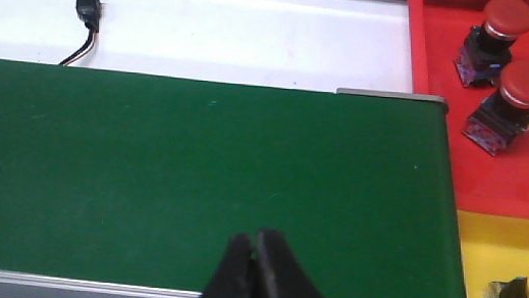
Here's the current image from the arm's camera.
the glossy green conveyor belt at [71, 171] left or right of hand = left
the smooth red tray at [527, 181] along-axis offset from fingertips = 26.3 cm
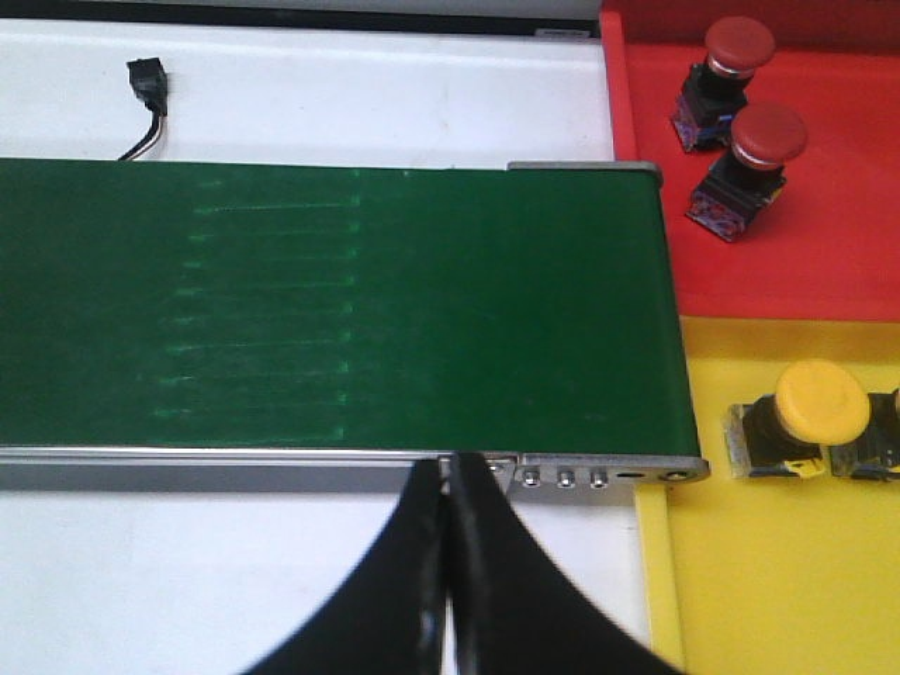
the glossy green conveyor belt at [191, 305] left or right of hand = left
the glossy green conveyor belt at [191, 305] along-axis offset from fingertips = 19.8 cm
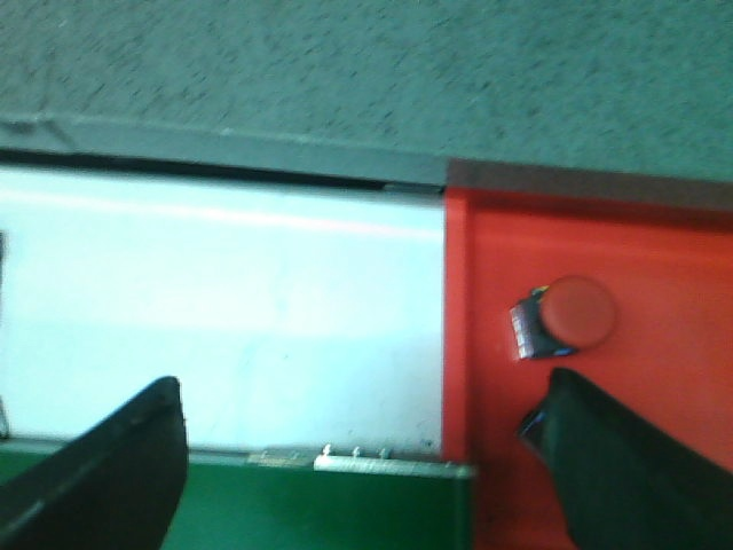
the red tray at [662, 260] left or right of hand = right
the red tray at [662, 260] along-axis offset from fingertips = 25.7 cm
